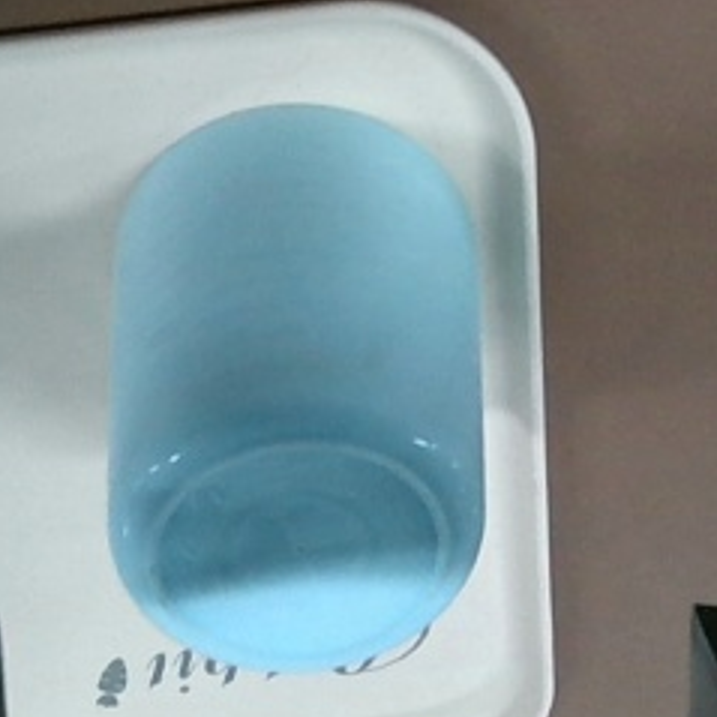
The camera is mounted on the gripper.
- the smooth blue cup physical width: 5.9cm
- range to the smooth blue cup: 16.4cm
- length estimate for the smooth blue cup: 10.1cm
